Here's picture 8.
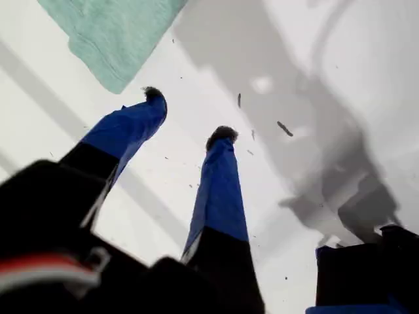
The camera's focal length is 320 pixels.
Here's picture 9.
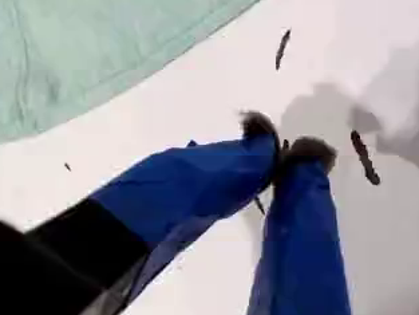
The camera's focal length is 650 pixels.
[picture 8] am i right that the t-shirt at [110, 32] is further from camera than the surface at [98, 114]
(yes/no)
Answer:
No.
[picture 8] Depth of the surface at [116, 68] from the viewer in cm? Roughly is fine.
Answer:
25 cm.
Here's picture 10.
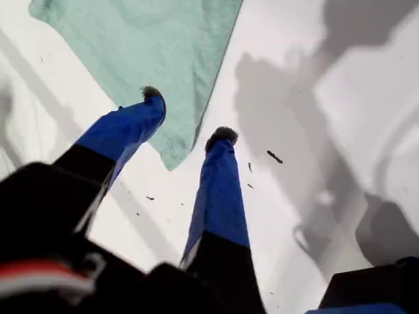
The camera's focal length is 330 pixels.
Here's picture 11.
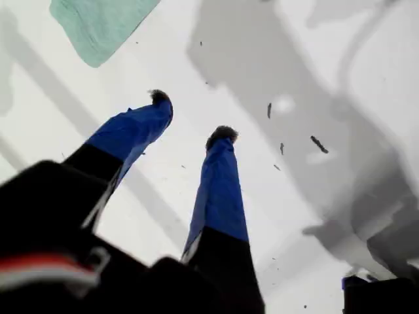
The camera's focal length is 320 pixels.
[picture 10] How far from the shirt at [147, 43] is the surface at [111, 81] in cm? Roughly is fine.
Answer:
7 cm.
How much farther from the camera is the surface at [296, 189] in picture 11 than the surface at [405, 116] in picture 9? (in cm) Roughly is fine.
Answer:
7 cm.
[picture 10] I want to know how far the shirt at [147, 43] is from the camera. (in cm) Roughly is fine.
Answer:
31 cm.
